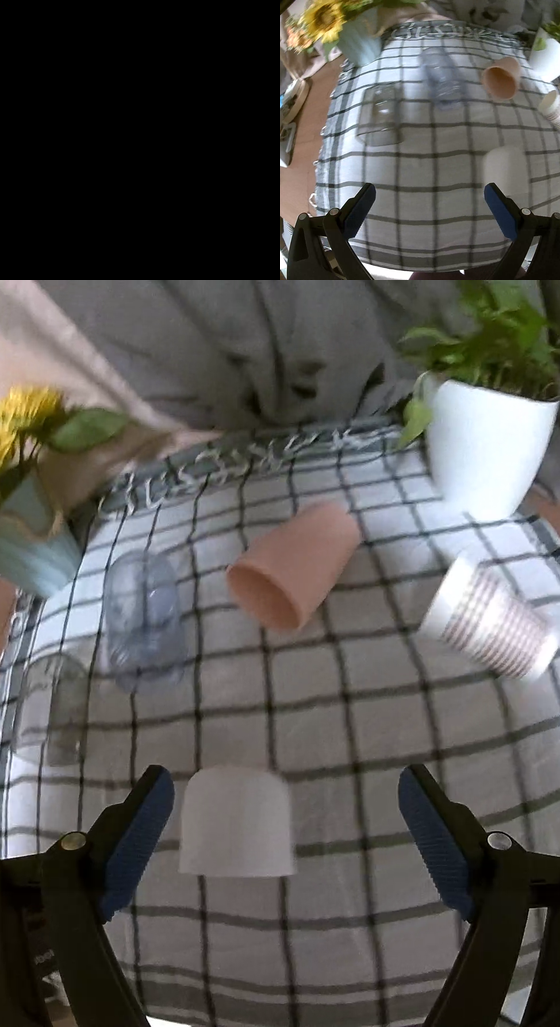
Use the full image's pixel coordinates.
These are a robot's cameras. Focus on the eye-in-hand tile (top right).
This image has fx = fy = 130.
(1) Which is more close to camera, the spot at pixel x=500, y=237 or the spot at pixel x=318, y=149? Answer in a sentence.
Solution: Depth-wise, of the spot at pixel x=500, y=237 and the spot at pixel x=318, y=149, the nearer is the spot at pixel x=500, y=237.
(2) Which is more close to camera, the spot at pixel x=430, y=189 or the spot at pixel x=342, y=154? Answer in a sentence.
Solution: Depth-wise, of the spot at pixel x=430, y=189 and the spot at pixel x=342, y=154, the nearer is the spot at pixel x=430, y=189.
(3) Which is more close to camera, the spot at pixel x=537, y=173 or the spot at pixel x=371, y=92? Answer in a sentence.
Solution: Depth-wise, of the spot at pixel x=537, y=173 and the spot at pixel x=371, y=92, the nearer is the spot at pixel x=537, y=173.
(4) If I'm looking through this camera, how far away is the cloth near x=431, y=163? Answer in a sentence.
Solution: Seen from the camera, the cloth near x=431, y=163 lies at a depth of 7.9 in.
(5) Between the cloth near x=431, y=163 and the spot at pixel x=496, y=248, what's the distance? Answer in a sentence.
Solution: A straight line from the cloth near x=431, y=163 to the spot at pixel x=496, y=248 would be 7.6 in long.
